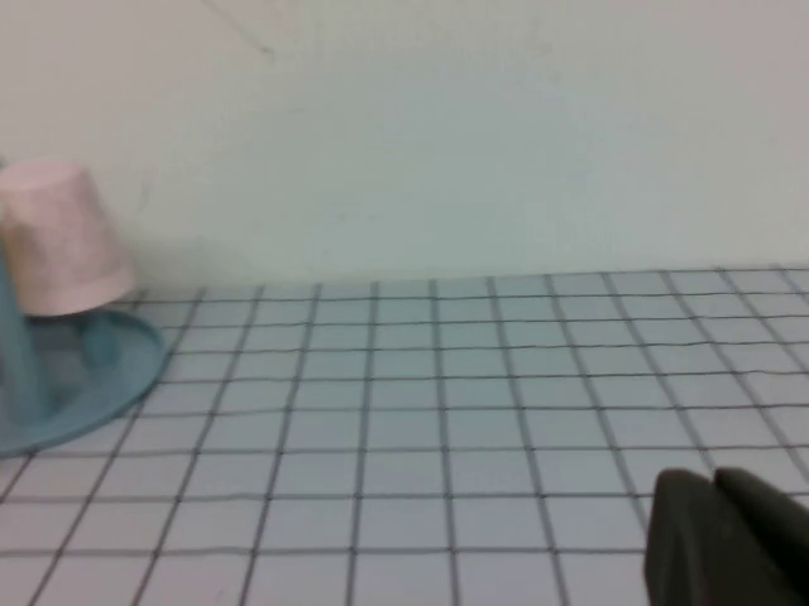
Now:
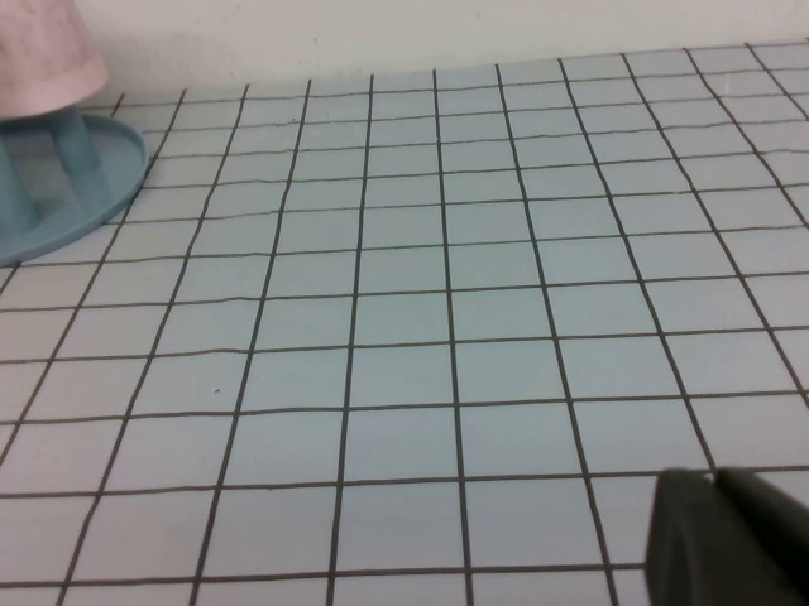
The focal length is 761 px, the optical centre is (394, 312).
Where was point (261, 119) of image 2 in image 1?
[272, 319]
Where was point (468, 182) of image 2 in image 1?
[463, 387]
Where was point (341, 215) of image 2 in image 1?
[346, 414]
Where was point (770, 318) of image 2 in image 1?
hidden
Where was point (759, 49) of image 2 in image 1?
[731, 273]
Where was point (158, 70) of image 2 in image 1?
[181, 270]
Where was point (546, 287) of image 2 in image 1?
[541, 497]
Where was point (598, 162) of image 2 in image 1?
[584, 372]
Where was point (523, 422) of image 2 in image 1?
out of view
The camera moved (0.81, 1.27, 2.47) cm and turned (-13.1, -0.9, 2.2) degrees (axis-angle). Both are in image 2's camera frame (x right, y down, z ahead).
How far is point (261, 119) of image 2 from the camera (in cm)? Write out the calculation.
Match in image 1: (272, 319)
Lens distortion: small
With the camera's turn undone = (272, 319) rotated by (13.1, 0.9, -2.2) degrees = (278, 147)
Parallax in y = 147 − 119 = 28 px
Pixels from centre = 147 − 312 = -165 px
Depth = (focal length × move down − pixels from centre × move ahead) ÷ parallax = (761 × 1.27 − (-165) × 2.47) ÷ 28 = (966.47 − (-407.55)) ÷ 28 = 1374.02 ÷ 28 = 49.1 cm
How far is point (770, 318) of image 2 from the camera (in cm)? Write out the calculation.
Match in image 1: hidden, so can't triangulate
Depth by eye ≈ 33.1 cm
